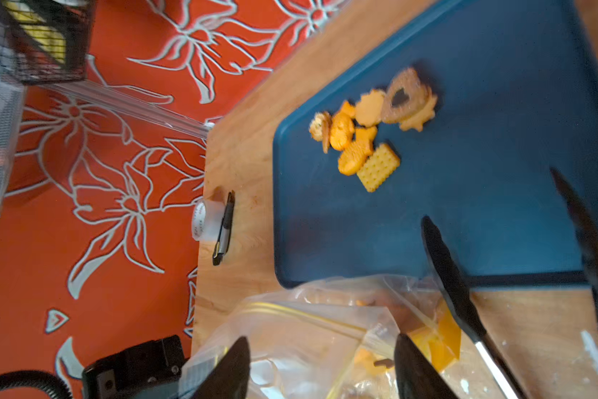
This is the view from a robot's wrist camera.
If an object at the centre and the dark blue tray located at column 505, row 59 were listed from left to right, would the dark blue tray located at column 505, row 59 be listed after or before the centre object?
=> after
From which side should air be blown at the brown cookie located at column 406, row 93 to move it away from the photo's middle, left or right?
=> left
Suppose you stand behind the camera facing the same way. Which shoulder, right or left, is the brown cookie closer to?
=> right
